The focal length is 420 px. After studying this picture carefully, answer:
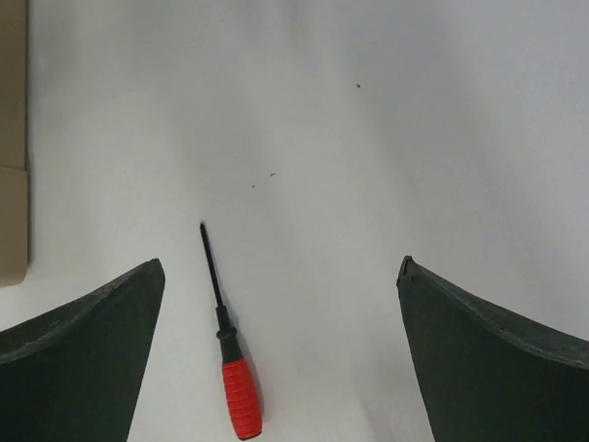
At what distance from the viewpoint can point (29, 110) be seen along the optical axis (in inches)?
15.46

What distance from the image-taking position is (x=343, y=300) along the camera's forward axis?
0.999 feet

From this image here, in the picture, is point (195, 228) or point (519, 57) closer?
point (519, 57)

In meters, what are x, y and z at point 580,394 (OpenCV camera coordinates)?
(0.040, 0.024, 0.059)

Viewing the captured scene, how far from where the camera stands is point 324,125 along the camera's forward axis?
0.313 m

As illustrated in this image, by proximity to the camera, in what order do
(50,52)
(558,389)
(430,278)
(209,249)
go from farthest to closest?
(50,52) → (209,249) → (430,278) → (558,389)

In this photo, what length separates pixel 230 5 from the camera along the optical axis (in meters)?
0.339

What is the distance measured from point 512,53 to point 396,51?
0.076 meters

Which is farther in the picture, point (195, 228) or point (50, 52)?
point (50, 52)

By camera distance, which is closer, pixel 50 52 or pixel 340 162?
pixel 340 162

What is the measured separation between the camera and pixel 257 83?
1.081 ft

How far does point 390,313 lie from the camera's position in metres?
0.295

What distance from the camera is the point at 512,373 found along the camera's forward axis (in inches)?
3.02

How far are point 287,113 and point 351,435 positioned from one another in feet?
0.791

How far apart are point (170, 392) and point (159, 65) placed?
0.900 feet

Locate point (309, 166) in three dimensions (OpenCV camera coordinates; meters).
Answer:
(0.011, -0.040, 0.316)

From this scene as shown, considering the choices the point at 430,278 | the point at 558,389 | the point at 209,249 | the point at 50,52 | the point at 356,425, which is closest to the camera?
the point at 558,389

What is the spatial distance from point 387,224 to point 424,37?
0.134 m

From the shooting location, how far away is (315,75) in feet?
1.040

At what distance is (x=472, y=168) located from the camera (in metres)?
0.285

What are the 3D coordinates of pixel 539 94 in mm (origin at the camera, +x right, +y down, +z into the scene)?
(160, -82, 275)

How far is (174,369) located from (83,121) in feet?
0.770

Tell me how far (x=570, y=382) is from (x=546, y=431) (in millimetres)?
12
